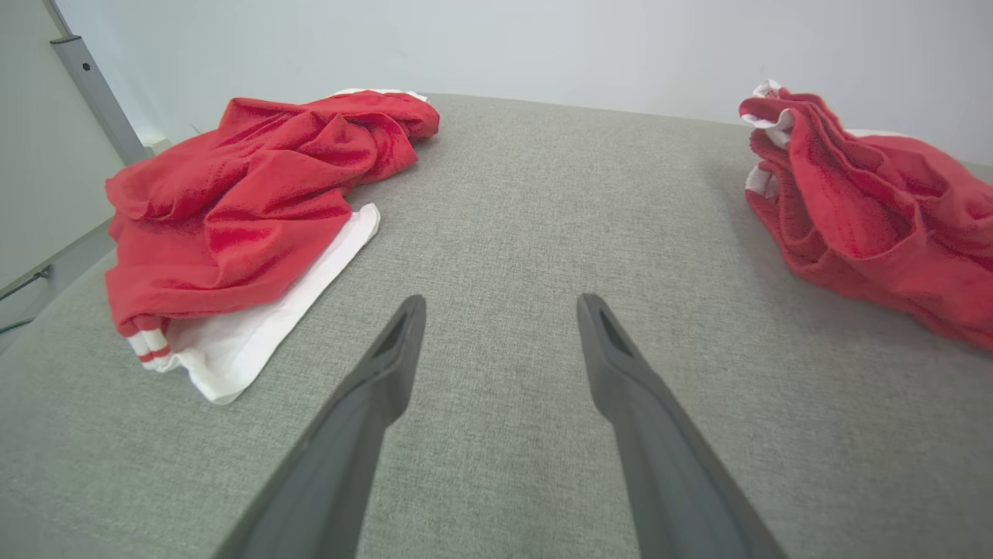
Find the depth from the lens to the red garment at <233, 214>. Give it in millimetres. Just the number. 199
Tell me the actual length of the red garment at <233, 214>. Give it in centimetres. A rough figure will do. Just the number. 22
